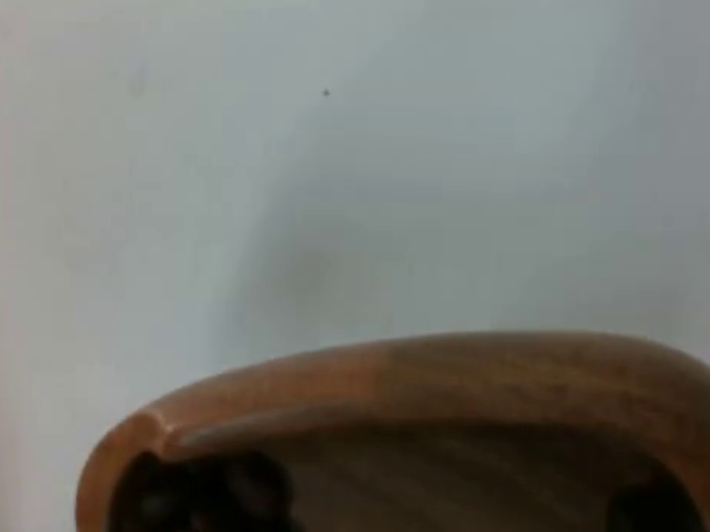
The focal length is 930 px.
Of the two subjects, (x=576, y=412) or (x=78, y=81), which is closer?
(x=576, y=412)

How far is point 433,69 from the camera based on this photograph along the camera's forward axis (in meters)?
0.22

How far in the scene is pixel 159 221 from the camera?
22.5cm

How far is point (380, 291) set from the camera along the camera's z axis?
0.21 m

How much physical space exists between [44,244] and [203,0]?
0.07 metres

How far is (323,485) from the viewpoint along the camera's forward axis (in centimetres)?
13.0

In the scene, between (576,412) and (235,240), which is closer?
(576,412)

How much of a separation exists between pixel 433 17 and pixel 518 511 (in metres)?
0.13

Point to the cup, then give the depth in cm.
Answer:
(491, 415), 10.6 cm

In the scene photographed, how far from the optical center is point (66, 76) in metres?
0.23

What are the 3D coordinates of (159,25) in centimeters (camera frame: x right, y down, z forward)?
(-4.8, -5.9, 23.1)

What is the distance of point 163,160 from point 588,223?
0.10 meters

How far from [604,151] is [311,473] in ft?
0.38

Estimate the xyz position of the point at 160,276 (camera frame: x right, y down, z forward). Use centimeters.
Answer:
(-4.6, 0.3, 22.3)

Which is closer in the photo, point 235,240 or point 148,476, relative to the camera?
point 148,476

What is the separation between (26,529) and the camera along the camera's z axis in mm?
221

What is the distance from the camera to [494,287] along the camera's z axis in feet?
0.69

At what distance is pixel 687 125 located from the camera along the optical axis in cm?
20.7
